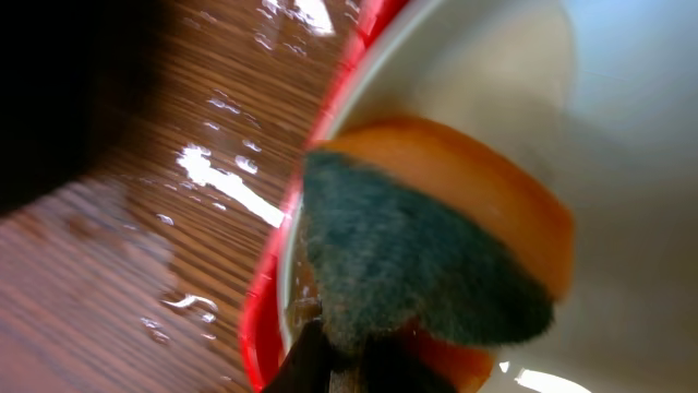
is the surface at column 338, row 210 closer than 0.1 m to the camera
Answer:
Yes
Camera distance of the surface at column 460, row 227?
Answer:
0.067 m
I want to know how far the surface at column 209, row 322 is from the camera.
Answer:
0.132 m
how far away is the surface at column 235, row 269 from the camera in this shot
Answer:
0.120 m
